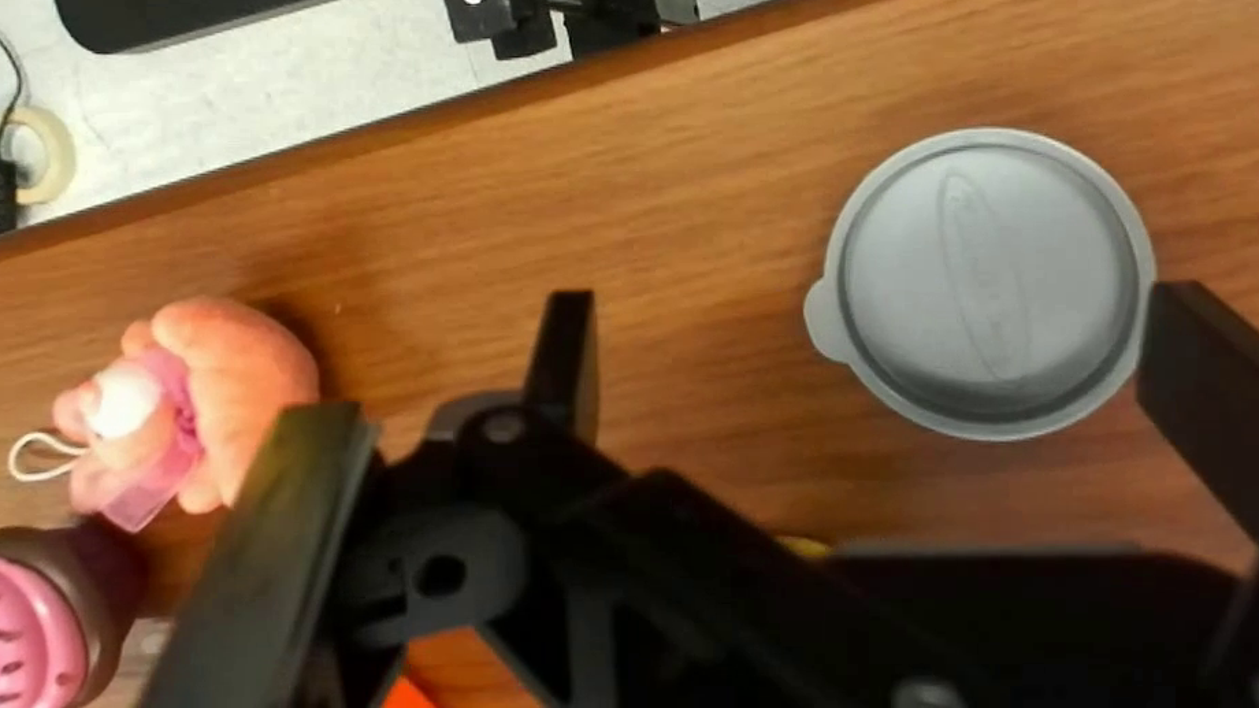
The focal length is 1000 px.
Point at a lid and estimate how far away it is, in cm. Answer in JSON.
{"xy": [983, 288], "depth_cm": 20.9}
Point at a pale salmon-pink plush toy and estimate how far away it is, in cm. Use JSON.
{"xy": [247, 360], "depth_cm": 23.4}
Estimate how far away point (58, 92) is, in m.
1.13
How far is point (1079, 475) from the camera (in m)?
0.21
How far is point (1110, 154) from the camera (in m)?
0.20
